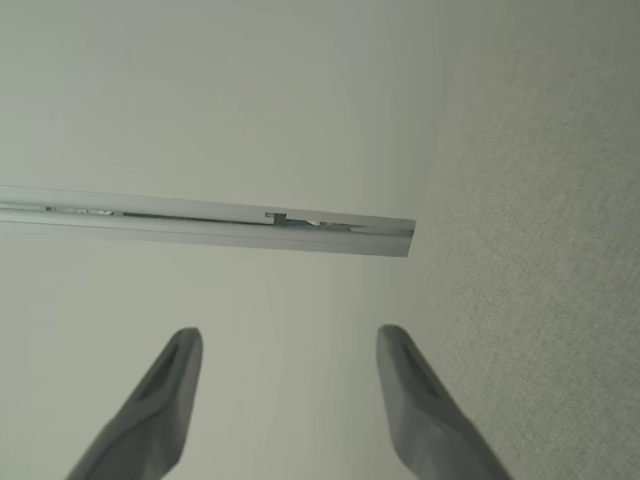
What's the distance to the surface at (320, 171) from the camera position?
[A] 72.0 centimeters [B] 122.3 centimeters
[A]
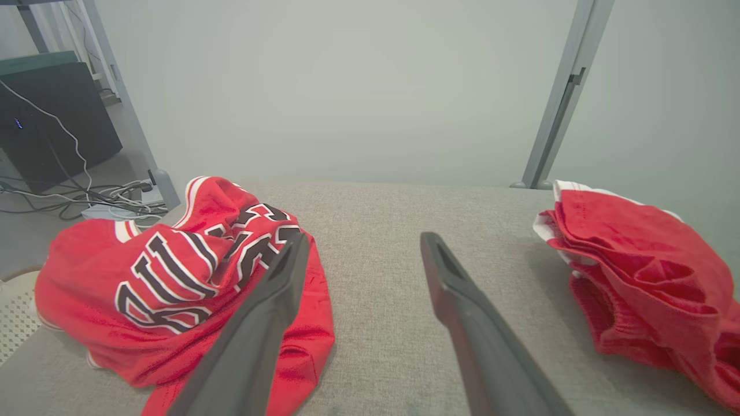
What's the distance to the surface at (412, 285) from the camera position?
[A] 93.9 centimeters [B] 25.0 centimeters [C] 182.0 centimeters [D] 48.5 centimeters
[B]
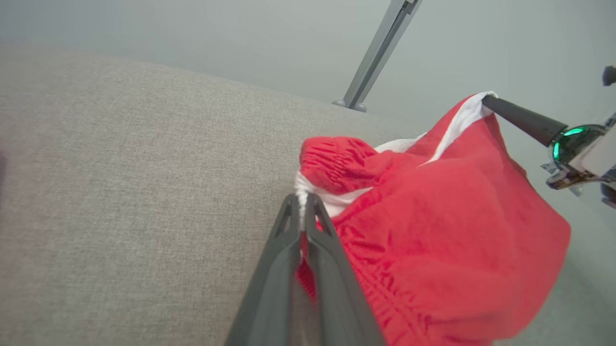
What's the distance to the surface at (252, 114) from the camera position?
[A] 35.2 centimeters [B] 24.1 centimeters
[B]
